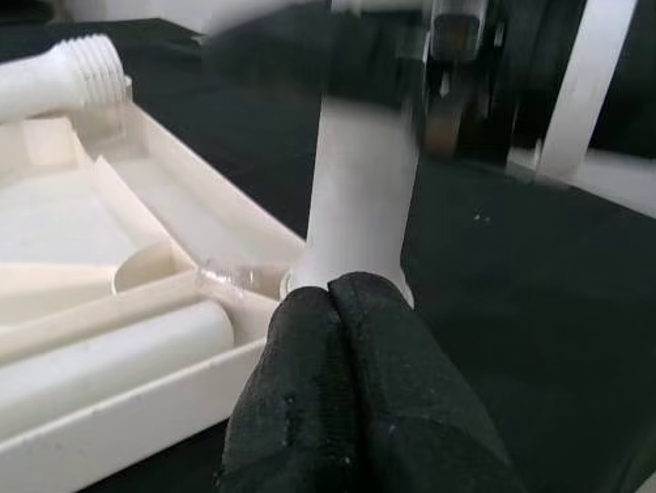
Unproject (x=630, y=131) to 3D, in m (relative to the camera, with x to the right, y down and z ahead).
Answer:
(0.077, -0.029, 0.141)

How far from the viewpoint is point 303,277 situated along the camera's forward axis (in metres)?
0.219

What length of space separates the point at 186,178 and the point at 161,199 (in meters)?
0.022

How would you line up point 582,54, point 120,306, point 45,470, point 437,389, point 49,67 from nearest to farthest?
1. point 437,389
2. point 582,54
3. point 45,470
4. point 120,306
5. point 49,67

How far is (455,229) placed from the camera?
14.86 inches

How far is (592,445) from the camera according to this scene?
23.7 cm

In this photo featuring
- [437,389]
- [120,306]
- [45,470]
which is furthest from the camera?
[120,306]

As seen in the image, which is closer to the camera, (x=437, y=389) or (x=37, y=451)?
(x=437, y=389)

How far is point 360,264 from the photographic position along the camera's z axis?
0.210 m

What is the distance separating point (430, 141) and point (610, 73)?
0.151 ft

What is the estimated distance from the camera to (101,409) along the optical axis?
16.4 centimetres

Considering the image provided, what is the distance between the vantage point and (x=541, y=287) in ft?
1.086

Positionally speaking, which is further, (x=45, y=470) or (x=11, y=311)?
(x=11, y=311)

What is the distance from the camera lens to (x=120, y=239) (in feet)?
0.994

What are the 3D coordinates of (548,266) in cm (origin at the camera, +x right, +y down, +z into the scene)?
(14.1, 1.3, 35.2)

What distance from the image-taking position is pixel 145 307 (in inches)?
8.62

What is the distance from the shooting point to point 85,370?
7.47 inches

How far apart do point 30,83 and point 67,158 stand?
0.053 m

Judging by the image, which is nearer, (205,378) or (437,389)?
(437,389)

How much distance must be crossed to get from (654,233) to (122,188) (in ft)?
1.218

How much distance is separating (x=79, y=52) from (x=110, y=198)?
109mm

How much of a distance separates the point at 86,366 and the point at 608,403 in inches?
9.11

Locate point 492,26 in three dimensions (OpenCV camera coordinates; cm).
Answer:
(4.0, -5.3, 13.3)
